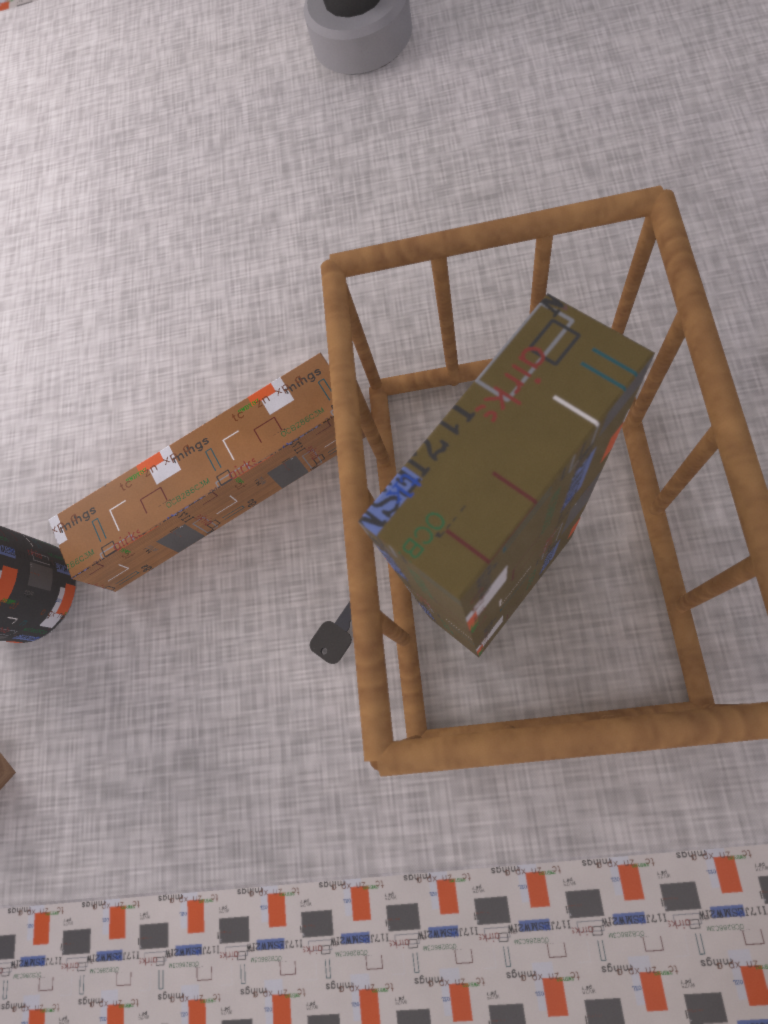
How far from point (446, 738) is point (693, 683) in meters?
0.17

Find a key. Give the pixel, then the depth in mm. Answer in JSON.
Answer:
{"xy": [333, 638], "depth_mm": 368}

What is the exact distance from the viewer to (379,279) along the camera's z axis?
1.445ft

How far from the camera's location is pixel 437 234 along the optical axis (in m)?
0.28

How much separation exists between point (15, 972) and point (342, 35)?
1.58 metres

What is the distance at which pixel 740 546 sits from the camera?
348mm

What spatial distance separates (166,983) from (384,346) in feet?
4.18

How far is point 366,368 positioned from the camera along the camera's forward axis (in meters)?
0.38

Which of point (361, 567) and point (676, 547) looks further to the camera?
point (676, 547)

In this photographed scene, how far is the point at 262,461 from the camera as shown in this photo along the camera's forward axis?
1.192 ft

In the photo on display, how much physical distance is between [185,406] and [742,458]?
34.4 cm

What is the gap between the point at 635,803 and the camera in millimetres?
320

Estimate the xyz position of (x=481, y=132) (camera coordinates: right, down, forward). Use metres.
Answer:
(0.072, -0.281, 0.463)

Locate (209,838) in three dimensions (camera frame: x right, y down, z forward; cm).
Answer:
(-9.7, 18.2, 35.0)

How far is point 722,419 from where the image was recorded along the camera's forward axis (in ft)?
0.78

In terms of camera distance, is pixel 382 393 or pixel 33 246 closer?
pixel 382 393

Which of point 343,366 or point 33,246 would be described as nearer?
point 343,366

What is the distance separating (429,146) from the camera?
0.47 m
